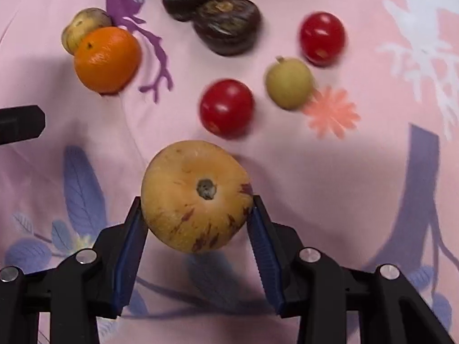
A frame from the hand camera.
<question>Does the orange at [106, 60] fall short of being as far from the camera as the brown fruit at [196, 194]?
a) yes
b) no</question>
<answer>b)</answer>
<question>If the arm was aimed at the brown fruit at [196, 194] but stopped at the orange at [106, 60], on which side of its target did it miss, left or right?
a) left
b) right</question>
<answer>a)</answer>
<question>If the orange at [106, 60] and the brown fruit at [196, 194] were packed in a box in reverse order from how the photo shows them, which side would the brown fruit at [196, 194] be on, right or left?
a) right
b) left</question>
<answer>b)</answer>
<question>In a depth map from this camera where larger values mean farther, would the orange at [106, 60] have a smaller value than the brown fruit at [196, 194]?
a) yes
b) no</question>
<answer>b)</answer>
